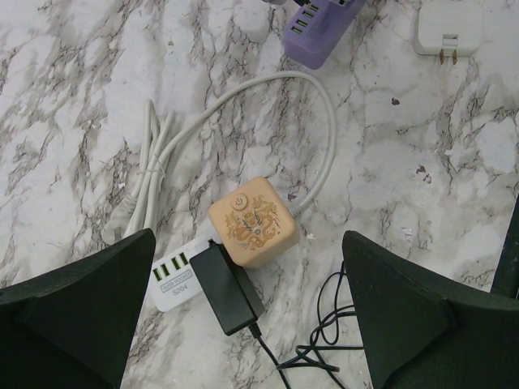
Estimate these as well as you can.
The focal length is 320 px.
Query: Switching this landscape shot to portrait by rotating it 90 degrees to the left, is the black adapter below or above the purple power strip near (318,26)?
A) above B) below
Result: B)
Query: Name the side of the black adapter where the purple power strip near (318,26) isn't, right or left.
A) right B) left
Result: B)
Query: If you crop this photo from the top edge downward, is the purple power strip near (318,26) the last of the two to be cut away, compared with the black adapter?
A) no B) yes
Result: A)
